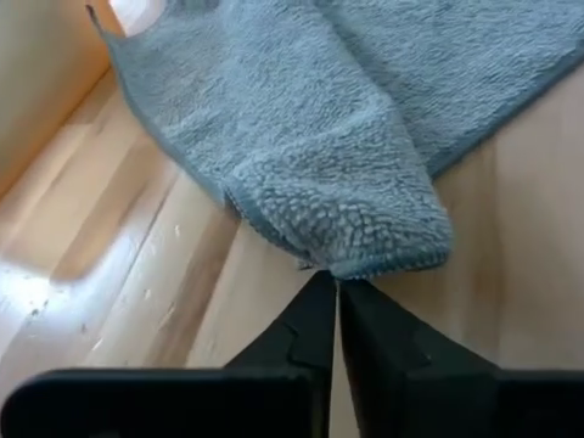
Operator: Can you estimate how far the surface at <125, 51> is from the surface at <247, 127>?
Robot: 147 mm
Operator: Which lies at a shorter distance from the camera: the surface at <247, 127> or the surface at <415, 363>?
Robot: The surface at <415, 363>
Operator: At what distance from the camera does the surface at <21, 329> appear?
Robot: 173 mm
